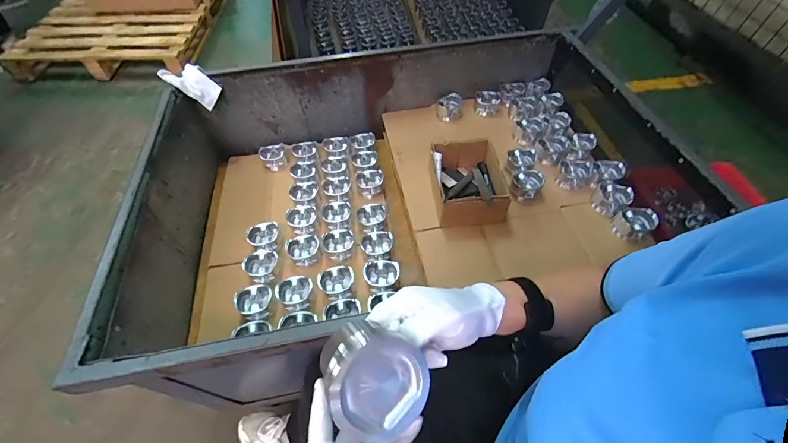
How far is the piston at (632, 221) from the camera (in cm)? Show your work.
Edges: (611, 223), (659, 223)
True span: about 10.8 cm
Apparent span = 659 - 611 = 48 px
Focal length: about 340 px
Distance = focal length * true span / apparent span = 340 * 10.8 / 48 = 76.5 cm
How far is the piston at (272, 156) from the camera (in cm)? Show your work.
Edges: (258, 156), (287, 156)
True span: about 8.4 cm
Apparent span = 287 - 258 = 29 px
Distance = focal length * true span / apparent span = 340 * 8.4 / 29 = 98.5 cm
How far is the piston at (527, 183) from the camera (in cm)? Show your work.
Edges: (510, 185), (544, 185)
True span: about 8.2 cm
Apparent span = 544 - 510 = 34 px
Distance = focal length * true span / apparent span = 340 * 8.2 / 34 = 82.0 cm
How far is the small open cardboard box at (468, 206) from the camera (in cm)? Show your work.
Edges: (471, 140), (471, 226)
True span: about 20.4 cm
Apparent span = 226 - 140 = 86 px
Distance = focal length * true span / apparent span = 340 * 20.4 / 86 = 80.7 cm
